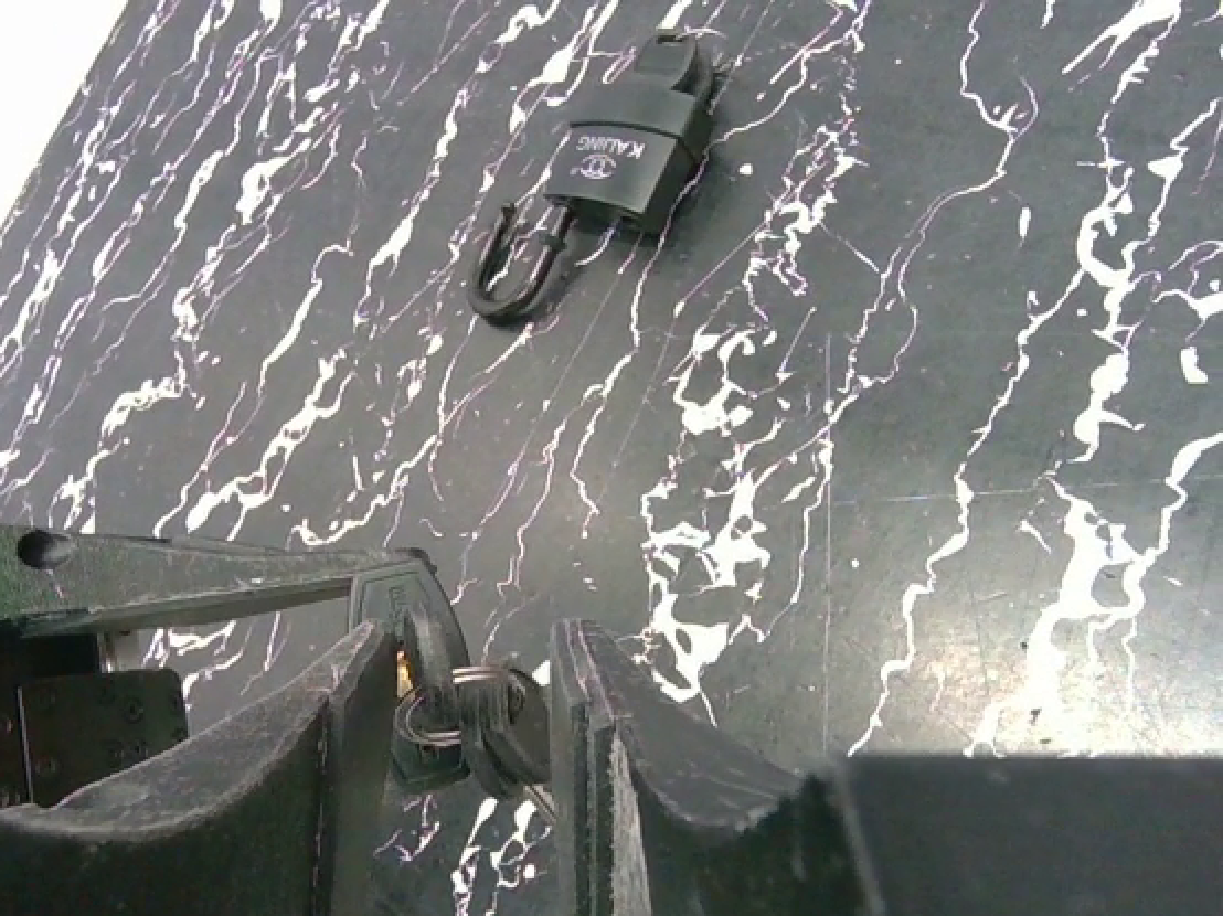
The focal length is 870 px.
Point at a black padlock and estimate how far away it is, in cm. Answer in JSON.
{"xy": [641, 131], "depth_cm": 32.8}
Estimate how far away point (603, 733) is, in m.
0.09
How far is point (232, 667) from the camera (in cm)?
38.9
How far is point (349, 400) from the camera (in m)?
0.40
